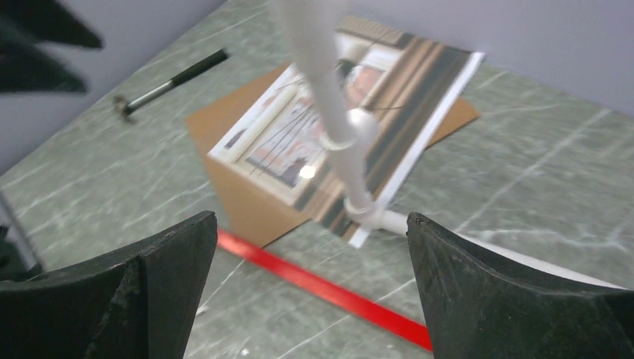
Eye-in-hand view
Input: For alignment with the backing board at pixel (x=239, y=194), what lateral step should the arm take? Round it.
Output: Left 12cm.
Input: How far ahead of your fingertips is the backing board at pixel (x=239, y=194), counting only the way the gripper faces? Round it.
Output: 22cm.
